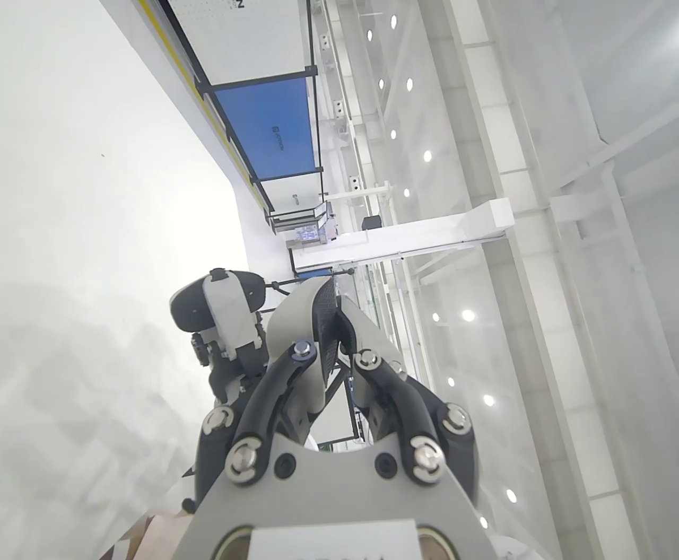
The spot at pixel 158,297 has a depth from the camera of 30 cm.
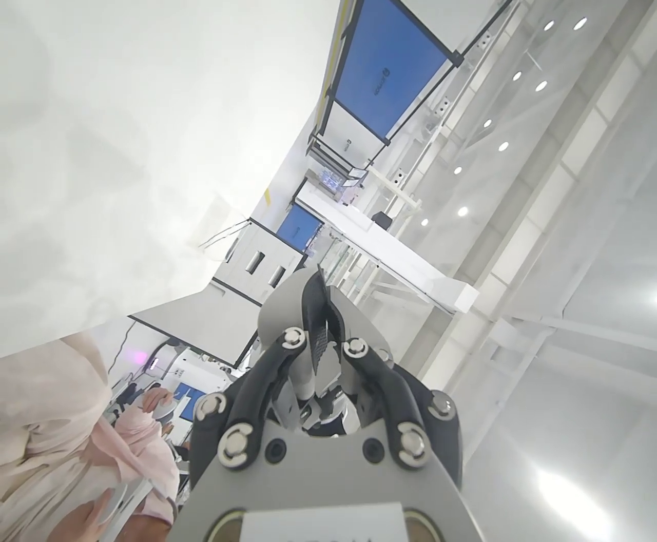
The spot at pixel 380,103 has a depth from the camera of 240 cm.
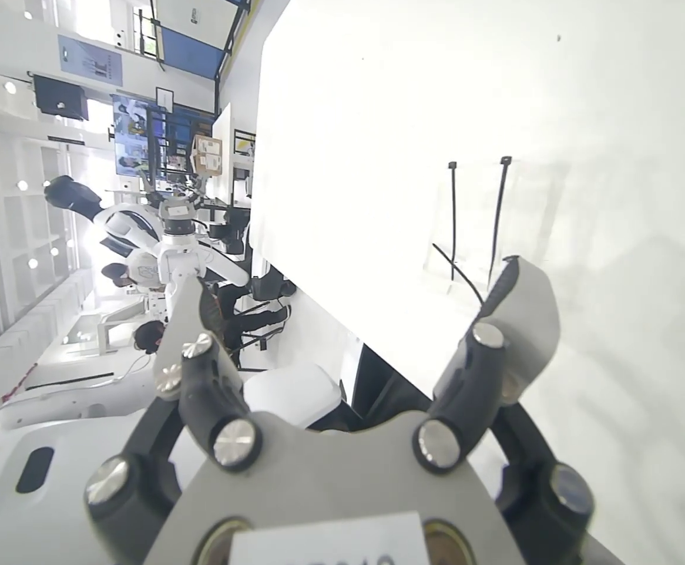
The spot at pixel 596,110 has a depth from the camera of 14 cm.
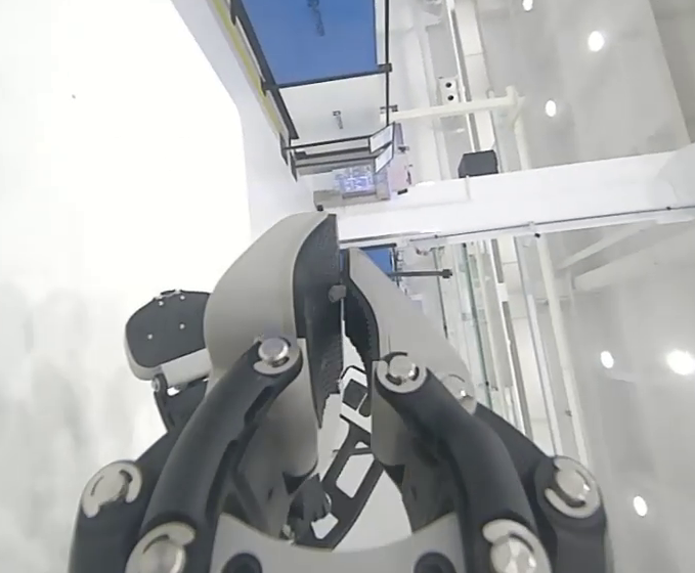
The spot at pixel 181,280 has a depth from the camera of 47 cm.
